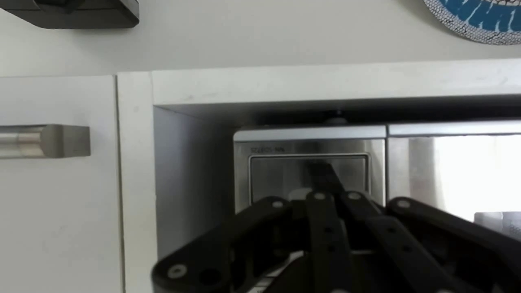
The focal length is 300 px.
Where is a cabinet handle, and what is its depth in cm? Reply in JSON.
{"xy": [44, 141], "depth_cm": 13.5}
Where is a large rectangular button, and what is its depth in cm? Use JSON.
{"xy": [269, 175], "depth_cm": 17.1}
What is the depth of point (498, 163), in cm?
16.5
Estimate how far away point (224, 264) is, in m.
0.09
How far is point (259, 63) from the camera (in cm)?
52.7
